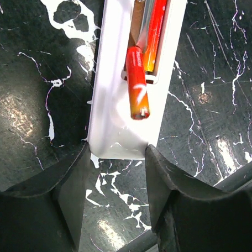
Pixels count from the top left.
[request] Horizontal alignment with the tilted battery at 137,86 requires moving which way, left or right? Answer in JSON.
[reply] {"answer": "right"}
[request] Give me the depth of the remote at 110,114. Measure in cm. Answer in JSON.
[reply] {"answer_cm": 14}
